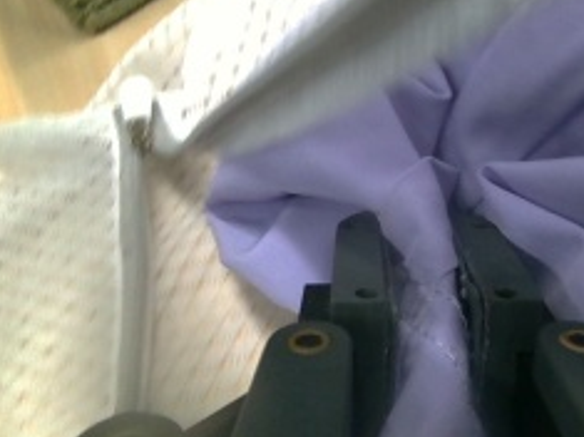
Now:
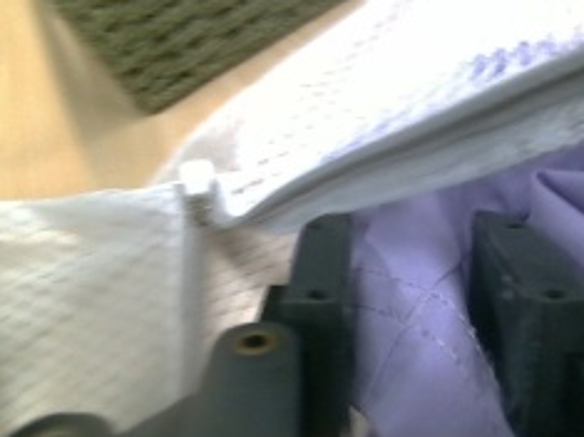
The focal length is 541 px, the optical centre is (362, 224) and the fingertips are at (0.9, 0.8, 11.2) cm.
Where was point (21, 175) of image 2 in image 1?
out of view
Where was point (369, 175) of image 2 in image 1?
[321, 78]
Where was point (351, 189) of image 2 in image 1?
[303, 99]
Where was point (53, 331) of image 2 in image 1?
out of view
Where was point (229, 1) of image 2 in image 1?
out of view
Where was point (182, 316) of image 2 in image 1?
[122, 253]
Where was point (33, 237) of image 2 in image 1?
out of view
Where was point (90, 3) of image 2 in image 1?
out of view
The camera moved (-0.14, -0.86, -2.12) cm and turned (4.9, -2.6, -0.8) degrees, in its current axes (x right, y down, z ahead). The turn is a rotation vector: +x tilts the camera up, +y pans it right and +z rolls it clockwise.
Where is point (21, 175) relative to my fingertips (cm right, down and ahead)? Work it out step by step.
In image 1: out of view, so can't triangulate
Depth: about 25.7 cm
Right of the camera: about -16.4 cm
Down from the camera: about -2.4 cm
From the fingertips = (right, down, depth) - fingertips = (-16.4, -2.4, 25.7) - (0.9, 0.8, 11.2) = (-17.3, -3.2, 14.5) cm
Would closing now pinch that exact spot? no
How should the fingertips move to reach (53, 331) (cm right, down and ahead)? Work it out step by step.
In image 1: out of view, so can't triangulate
Depth: about 17.4 cm
Right of the camera = (x - centre x) * depth / focal length = (53 - 362) * 17.4 / 541 = -9.9 cm
Down from the camera = (y - centre y) * depth / focal length = (331 - 224) * 17.4 / 541 = 3.4 cm
From the fingertips = (right, down, depth) - fingertips = (-9.9, 3.4, 17.4) - (0.9, 0.8, 11.2) = (-10.8, 2.6, 6.2) cm
Would closing now pinch that exact spot? no
